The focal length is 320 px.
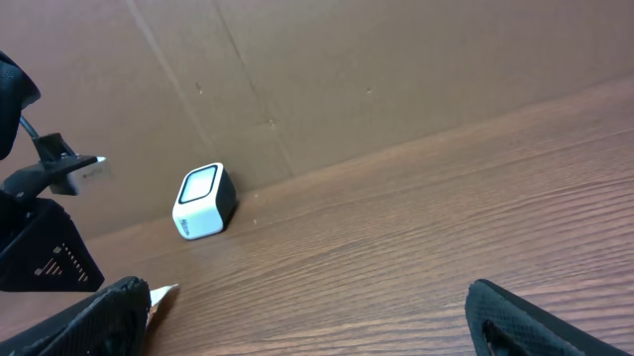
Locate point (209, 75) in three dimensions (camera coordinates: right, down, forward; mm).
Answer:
(-192, -186, 588)

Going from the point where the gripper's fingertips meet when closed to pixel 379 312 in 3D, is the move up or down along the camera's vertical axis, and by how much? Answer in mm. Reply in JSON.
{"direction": "down", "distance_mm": 94}

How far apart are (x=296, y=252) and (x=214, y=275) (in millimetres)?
127

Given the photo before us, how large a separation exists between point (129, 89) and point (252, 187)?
0.306 meters

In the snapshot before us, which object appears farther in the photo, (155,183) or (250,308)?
(155,183)

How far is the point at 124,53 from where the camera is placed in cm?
58.5

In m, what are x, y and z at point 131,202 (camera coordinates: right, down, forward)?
(-0.435, 0.061, 0.760)

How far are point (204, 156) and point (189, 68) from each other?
0.589 feet

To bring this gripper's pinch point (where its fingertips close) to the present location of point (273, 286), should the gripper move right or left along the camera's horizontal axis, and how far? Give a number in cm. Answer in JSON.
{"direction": "left", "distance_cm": 4.9}

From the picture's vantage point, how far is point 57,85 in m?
0.631

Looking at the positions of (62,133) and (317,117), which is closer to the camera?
(317,117)

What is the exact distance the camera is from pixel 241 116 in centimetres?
62.2

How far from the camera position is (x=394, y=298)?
1.021 ft

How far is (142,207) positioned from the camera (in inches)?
30.04

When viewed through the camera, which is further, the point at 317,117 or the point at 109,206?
the point at 109,206

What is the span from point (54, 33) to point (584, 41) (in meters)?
0.900

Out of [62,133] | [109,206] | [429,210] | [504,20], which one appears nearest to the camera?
[429,210]

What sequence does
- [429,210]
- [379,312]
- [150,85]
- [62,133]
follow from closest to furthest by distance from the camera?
[379,312] < [429,210] < [150,85] < [62,133]

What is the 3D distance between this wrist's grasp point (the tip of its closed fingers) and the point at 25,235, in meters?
0.252

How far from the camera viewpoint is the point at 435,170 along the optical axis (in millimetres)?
487

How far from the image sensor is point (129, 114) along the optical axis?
0.645m

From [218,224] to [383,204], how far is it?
0.288m

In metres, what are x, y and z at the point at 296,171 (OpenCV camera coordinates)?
(-0.036, -0.011, 0.666)

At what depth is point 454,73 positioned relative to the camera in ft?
1.780

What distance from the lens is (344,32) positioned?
52.9 centimetres

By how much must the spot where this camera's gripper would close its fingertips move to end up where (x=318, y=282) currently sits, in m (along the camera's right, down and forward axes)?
(0.005, 0.087, 0.274)

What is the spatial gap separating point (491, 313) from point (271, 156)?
0.594m
